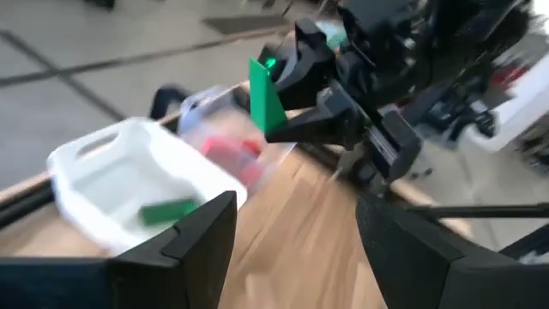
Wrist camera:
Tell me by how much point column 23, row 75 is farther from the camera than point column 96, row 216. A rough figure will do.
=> Estimated 136 centimetres.
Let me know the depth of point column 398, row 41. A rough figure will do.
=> Point column 398, row 41 sits about 21 centimetres away.
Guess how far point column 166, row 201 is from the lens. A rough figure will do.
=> 40 centimetres.
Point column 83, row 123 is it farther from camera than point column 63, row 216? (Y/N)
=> Y
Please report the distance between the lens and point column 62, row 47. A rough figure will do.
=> That's 202 centimetres.
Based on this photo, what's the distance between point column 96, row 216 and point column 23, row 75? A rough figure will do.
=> approx 198 centimetres
